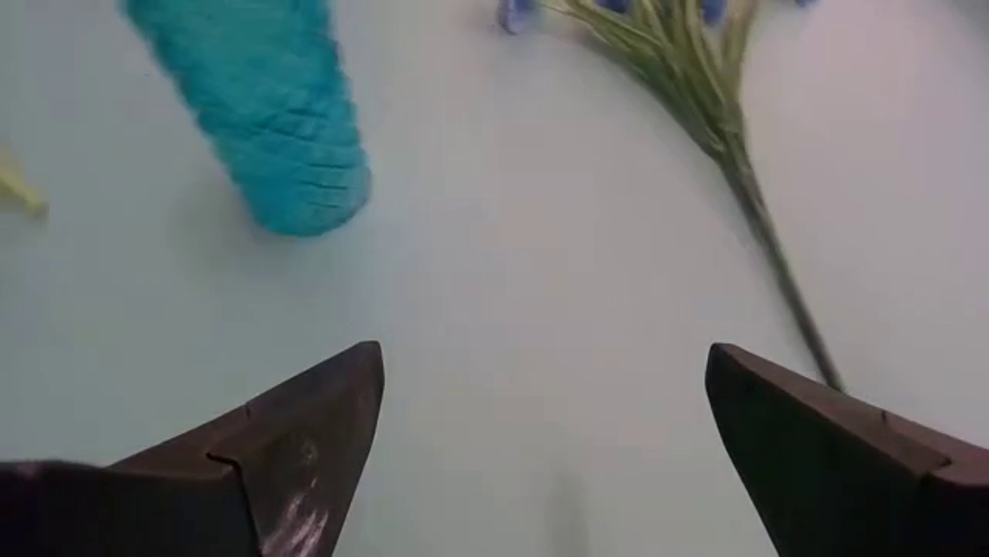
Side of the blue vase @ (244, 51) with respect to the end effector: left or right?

Left.

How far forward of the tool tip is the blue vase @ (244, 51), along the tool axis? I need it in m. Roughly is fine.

0.06m.

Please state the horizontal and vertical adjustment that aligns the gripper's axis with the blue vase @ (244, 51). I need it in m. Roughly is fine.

Left 0.08m and up 0.07m.

